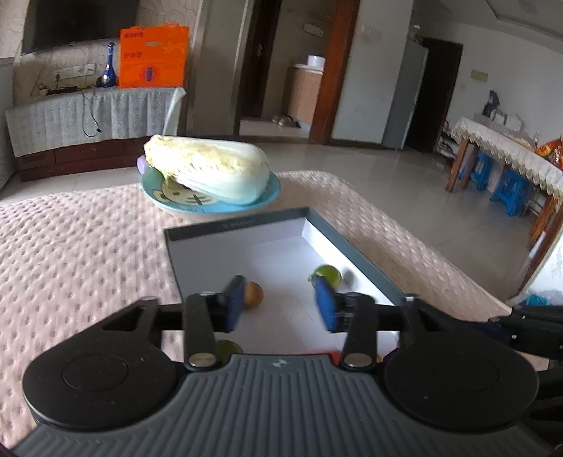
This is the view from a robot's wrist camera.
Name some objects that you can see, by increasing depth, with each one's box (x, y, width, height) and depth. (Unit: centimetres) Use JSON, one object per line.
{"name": "brown ball", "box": [245, 281, 19, 28], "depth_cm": 21.7}
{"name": "green round fruit", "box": [309, 264, 33, 25], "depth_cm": 24.7}
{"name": "blue plate", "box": [141, 167, 140, 47], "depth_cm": 36.0}
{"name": "orange paper bag", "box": [119, 24, 70, 64], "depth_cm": 114.5}
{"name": "blue glass bottle", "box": [100, 42, 16, 46], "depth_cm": 124.4}
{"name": "gray refrigerator", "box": [382, 39, 46, 111], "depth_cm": 259.0}
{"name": "blue plastic stool", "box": [459, 150, 34, 41], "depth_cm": 267.2}

